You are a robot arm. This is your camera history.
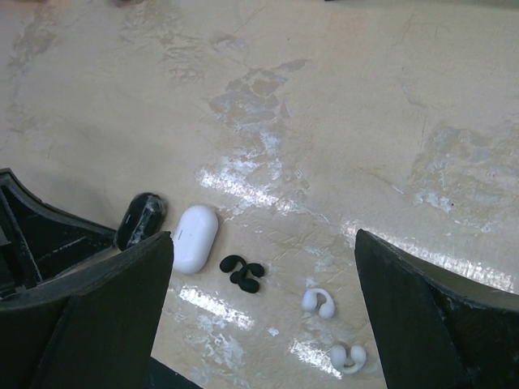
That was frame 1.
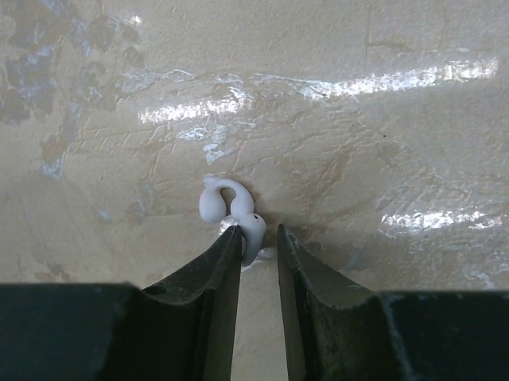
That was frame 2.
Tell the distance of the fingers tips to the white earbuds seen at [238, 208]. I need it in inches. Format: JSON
{"value_in": 0.7}

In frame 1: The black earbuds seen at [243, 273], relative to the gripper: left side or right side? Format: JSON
{"value": "left"}

